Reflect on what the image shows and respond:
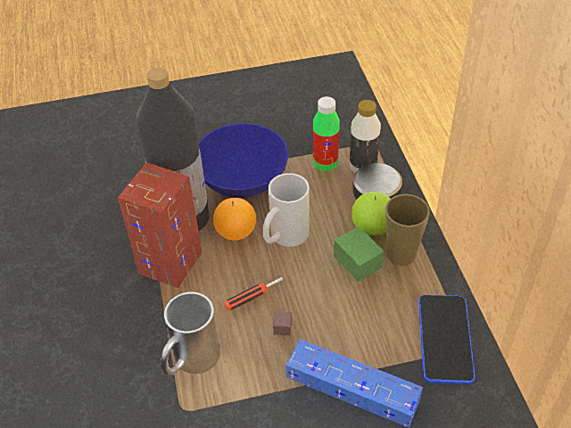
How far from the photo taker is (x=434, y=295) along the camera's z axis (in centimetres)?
121.3

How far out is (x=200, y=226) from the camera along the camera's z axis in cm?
132.0

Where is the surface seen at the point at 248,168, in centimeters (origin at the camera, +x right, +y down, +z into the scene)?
(-6.8, -8.2, 141.6)

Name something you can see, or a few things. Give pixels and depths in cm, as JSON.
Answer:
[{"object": "cup", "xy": [403, 235], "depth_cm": 119.6}, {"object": "phone", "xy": [445, 340], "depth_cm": 115.8}]

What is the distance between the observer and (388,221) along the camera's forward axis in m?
1.196

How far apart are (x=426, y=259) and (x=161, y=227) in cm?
44.0

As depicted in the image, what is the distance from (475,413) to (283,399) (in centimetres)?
27.1

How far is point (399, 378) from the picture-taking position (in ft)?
3.564

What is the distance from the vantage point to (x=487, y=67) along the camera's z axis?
5.396ft

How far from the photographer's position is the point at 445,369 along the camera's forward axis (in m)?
1.125

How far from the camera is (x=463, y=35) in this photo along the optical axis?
314.4 centimetres

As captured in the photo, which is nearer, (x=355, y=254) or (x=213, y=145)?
(x=355, y=254)

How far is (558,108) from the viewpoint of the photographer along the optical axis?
1.388 m

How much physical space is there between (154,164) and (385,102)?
1.805 m

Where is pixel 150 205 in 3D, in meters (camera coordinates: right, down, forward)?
(-0.195, -0.012, 1.117)

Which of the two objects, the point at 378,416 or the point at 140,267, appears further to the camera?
the point at 140,267

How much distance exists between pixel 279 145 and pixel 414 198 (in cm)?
29.2
